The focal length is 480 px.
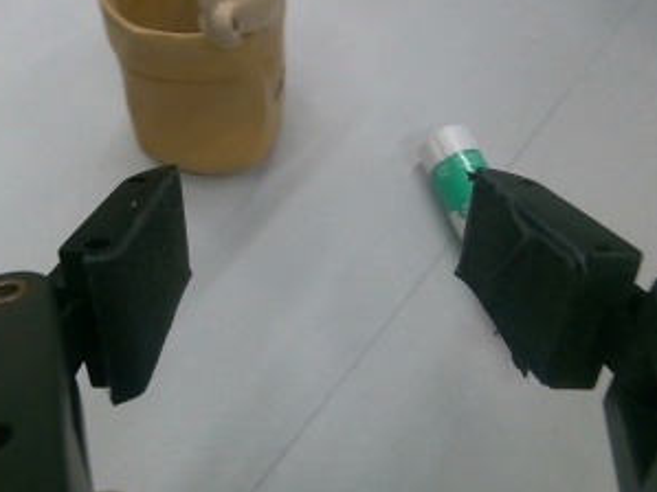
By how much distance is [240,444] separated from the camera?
6.92 inches

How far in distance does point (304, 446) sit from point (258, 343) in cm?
4.3

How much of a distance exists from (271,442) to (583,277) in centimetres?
13.5

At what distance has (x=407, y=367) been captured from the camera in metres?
0.196

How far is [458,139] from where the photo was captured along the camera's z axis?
22.1cm

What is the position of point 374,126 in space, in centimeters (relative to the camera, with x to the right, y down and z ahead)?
(2.3, -6.1, 24.4)

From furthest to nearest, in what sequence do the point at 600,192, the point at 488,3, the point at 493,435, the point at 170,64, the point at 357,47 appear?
the point at 488,3 > the point at 357,47 > the point at 600,192 > the point at 493,435 > the point at 170,64

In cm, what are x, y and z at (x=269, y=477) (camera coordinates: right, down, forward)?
(-2.2, 8.5, 17.2)

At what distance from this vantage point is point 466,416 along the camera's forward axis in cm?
19.0

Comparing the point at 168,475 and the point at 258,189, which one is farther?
the point at 258,189

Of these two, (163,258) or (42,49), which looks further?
(42,49)

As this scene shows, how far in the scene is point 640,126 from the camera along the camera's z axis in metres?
0.264

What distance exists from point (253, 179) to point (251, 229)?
2.6 cm

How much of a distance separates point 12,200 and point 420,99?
0.205m

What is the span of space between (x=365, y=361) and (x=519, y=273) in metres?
0.111

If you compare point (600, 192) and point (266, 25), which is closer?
point (266, 25)

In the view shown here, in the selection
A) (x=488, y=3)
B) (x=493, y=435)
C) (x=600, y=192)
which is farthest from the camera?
(x=488, y=3)

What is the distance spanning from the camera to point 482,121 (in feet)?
0.829

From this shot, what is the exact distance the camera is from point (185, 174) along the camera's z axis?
0.725 ft

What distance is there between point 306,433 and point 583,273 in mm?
131

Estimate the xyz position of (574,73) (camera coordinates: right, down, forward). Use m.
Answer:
(0.137, -0.097, 0.276)

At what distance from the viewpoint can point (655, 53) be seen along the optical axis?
291mm

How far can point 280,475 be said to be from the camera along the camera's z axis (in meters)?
0.173
